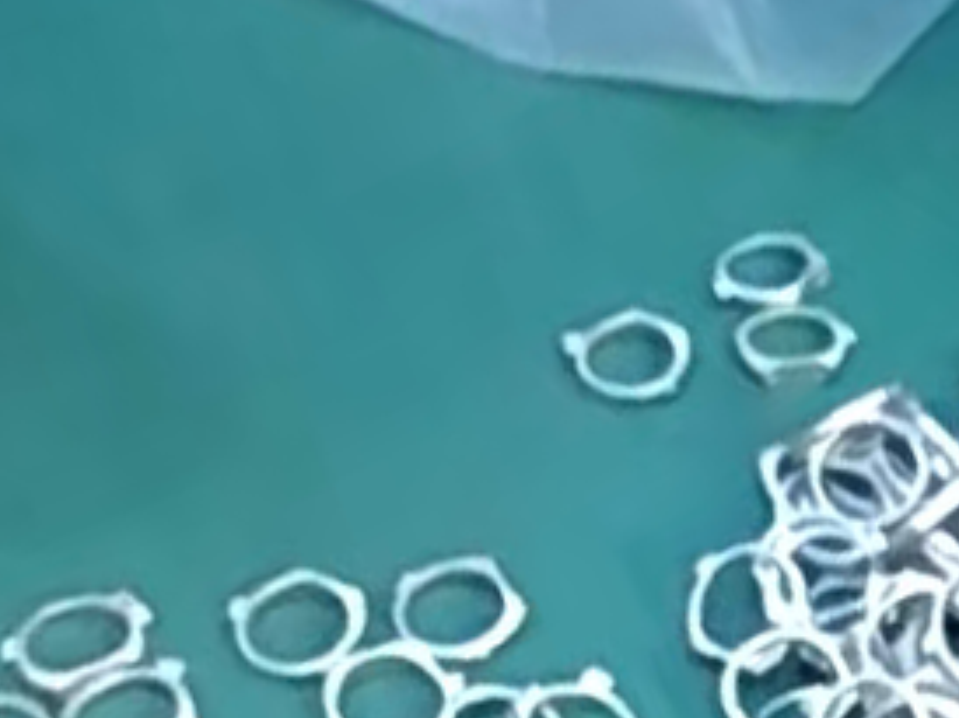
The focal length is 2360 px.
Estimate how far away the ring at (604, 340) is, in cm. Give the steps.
Edge pixels: (559, 350), (692, 350)
Actual size ≈ 2.5 cm
Size in pixels = 692 − 559 = 133 px
Depth = focal length × actual size ÷ size in pixels = 2360 × 2.5 ÷ 133 = 44.4 cm
